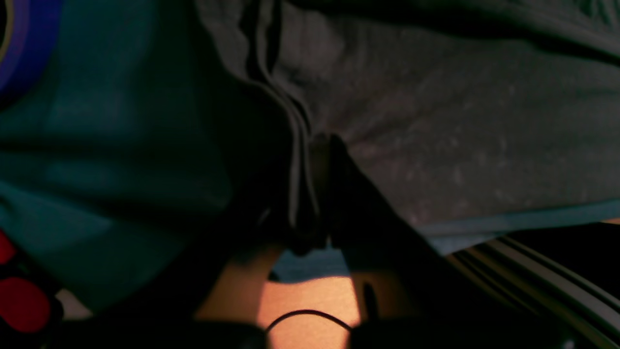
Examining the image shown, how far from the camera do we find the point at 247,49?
106mm

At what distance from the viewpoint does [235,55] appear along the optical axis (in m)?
0.104

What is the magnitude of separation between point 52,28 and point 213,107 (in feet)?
0.184

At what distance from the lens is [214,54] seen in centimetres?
10.1

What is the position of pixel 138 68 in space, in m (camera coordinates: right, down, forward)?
(-0.065, -0.040, 0.096)

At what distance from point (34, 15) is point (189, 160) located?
65 millimetres

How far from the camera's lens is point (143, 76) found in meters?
0.097

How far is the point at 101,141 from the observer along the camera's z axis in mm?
96

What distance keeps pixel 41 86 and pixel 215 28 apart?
0.063 meters

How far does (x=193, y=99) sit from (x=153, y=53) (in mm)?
21

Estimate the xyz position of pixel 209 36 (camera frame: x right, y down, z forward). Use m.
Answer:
(-0.040, -0.054, 0.100)

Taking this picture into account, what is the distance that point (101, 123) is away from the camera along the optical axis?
0.095m

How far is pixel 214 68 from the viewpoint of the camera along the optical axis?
0.337 feet

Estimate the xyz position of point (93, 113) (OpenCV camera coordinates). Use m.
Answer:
(-0.080, -0.023, 0.094)

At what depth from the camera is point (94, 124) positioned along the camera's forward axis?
0.094 metres

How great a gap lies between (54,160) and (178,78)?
53 millimetres

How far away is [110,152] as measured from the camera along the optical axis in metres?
0.097
